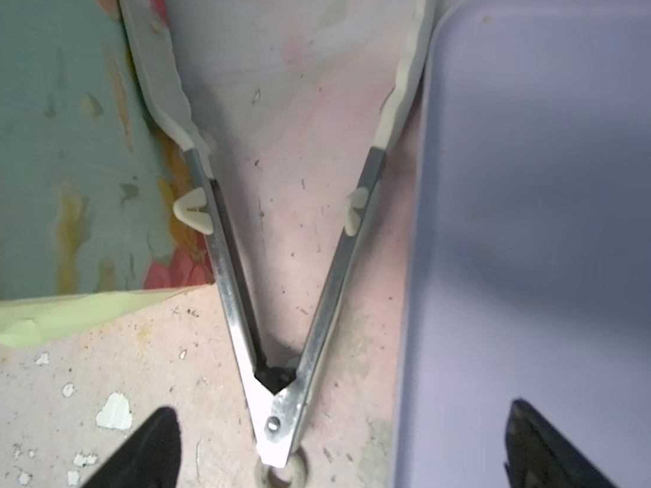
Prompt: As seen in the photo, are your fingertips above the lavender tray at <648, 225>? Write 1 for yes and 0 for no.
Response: 0.

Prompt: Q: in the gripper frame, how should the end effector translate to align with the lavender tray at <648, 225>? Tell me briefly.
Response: Correction is 5.3 inches to the right and 0.0 inches up.

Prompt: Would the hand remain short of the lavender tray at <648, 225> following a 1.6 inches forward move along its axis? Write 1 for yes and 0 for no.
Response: 1

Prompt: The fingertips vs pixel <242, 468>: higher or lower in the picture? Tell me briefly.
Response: In the picture, the fingertips appear higher than pixel <242, 468>.

